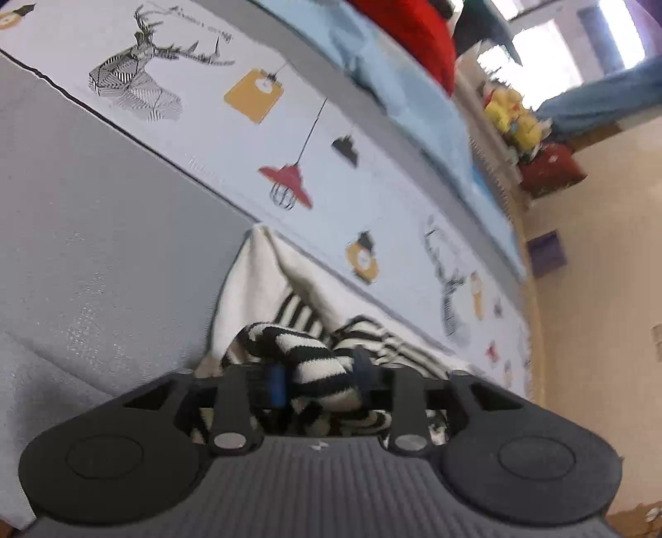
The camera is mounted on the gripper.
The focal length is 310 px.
**Question:** What distance is the grey bed sheet near (91, 231) from the camera at? A rough figure will do.
**Answer:** 7 inches

**Question:** Would the spot at (408, 382) be farther from the viewpoint than the spot at (418, 232)? True or false?
**Answer:** false

**Question:** What distance separates the spot at (148, 151) from the camera? A rough figure will do.
**Answer:** 9 inches

**Question:** Estimate depth: the spot at (380, 132). A rough figure will do.
**Answer:** 22 inches

